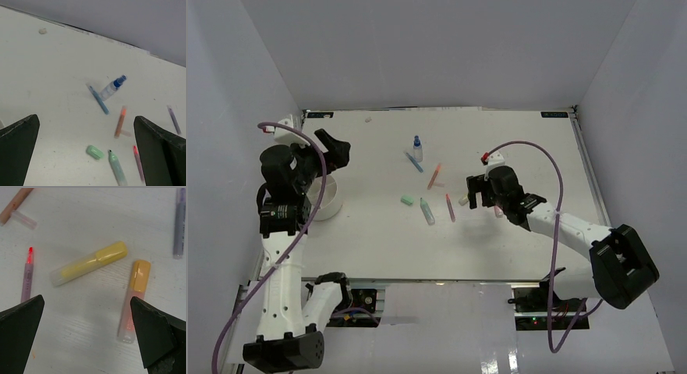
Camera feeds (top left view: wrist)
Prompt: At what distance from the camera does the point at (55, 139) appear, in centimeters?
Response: 45.2 cm

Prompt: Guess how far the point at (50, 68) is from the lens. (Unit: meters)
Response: 0.537 m

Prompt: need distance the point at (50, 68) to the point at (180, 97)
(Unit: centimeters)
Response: 55.1 cm

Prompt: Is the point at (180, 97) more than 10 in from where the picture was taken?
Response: yes

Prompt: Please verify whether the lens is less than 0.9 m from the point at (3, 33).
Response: yes

